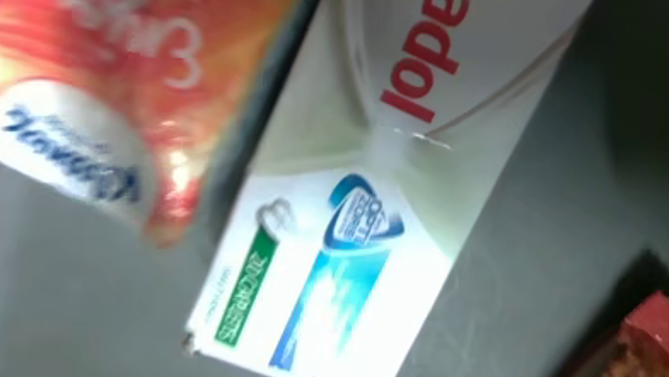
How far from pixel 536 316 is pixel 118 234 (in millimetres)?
113

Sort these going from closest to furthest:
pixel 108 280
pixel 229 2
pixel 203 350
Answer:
pixel 229 2, pixel 203 350, pixel 108 280

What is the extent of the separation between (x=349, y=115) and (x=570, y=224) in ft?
0.215

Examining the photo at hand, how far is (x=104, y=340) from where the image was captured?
161 mm

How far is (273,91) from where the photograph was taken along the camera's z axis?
120 mm

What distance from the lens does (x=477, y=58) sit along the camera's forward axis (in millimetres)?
110

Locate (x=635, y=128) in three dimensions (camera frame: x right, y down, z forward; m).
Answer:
(0.074, -0.015, 0.129)

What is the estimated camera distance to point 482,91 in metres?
0.112

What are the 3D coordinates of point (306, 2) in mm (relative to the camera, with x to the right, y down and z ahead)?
(-5, -37, 114)

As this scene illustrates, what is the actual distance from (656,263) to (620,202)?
21 mm

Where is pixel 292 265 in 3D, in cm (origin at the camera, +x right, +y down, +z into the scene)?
(-0.9, 1.7, 12.4)

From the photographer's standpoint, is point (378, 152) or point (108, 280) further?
point (108, 280)

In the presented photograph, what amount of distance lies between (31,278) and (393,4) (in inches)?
4.73

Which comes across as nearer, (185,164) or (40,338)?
(185,164)

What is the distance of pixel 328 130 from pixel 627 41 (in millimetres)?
74

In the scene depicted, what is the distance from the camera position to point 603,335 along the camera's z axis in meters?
0.142

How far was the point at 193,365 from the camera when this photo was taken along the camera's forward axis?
0.160 metres

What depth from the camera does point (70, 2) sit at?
0.111 metres

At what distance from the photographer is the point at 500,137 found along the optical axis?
0.114 meters

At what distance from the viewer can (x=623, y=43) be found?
0.125 m

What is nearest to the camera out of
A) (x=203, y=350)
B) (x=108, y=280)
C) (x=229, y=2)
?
(x=229, y=2)

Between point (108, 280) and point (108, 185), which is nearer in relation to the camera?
point (108, 185)

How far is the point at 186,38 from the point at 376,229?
53 mm
